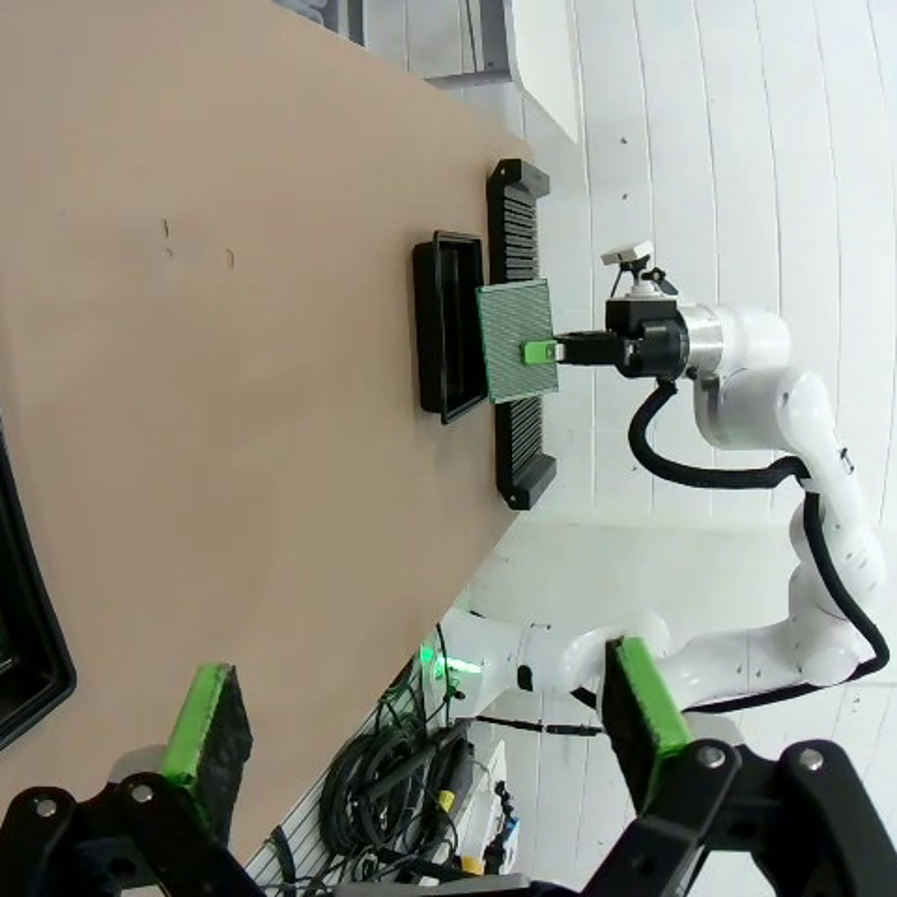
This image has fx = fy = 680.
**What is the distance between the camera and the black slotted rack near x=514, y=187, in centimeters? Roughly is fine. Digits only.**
85

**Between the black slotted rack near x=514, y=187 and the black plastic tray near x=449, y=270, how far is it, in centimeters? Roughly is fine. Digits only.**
24

